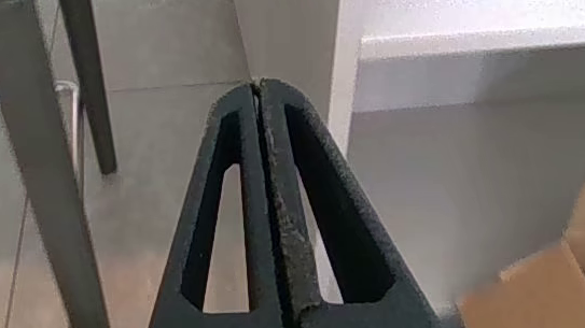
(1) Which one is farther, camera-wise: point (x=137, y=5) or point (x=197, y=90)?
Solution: point (x=137, y=5)
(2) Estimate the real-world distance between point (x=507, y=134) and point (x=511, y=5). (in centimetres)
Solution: 43.9
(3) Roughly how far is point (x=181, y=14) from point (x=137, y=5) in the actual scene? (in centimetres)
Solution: 10.2
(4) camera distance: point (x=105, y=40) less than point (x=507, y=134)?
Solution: nope
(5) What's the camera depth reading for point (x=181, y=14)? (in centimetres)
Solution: 136.3
